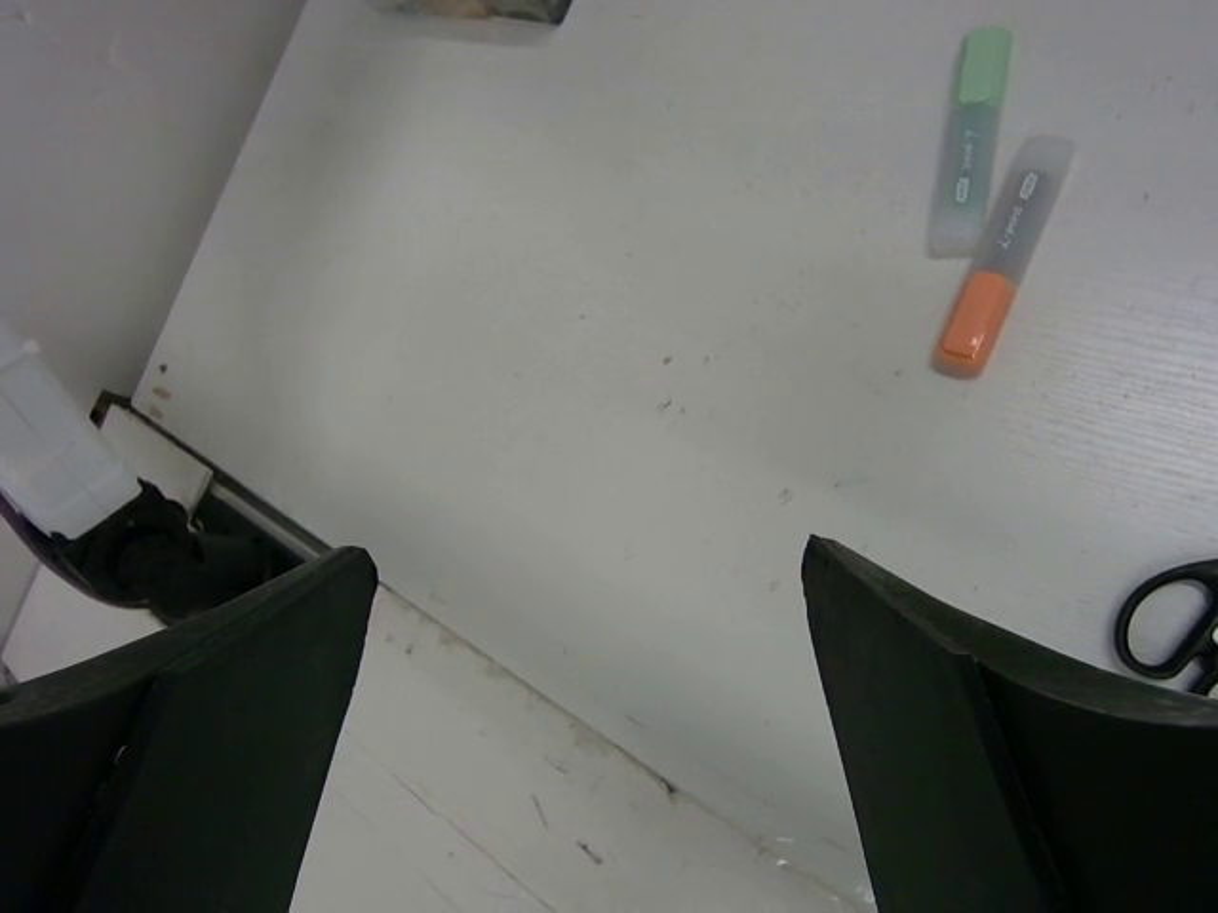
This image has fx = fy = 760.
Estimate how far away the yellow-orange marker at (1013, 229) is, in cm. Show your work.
Physical size ≈ 12.6 cm
Endpoints: (953, 373), (1052, 138)
Size in pixels = √((1052 − 953)² + (373 − 138)²) = 255 px
Distance from the camera = focal length × physical size ÷ size in pixels = 760 × 12.6 ÷ 255 = 37.6 cm
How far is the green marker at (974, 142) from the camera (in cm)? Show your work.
Physical size ≈ 2.3 cm
Endpoints: (948, 138), (995, 146)
Size in pixels = √((995 − 948)² + (146 − 138)²) = 48 px
Distance from the camera = focal length × physical size ÷ size in pixels = 760 × 2.3 ÷ 48 = 36.4 cm
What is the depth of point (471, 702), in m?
0.454
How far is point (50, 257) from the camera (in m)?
0.659
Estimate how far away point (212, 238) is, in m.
0.703
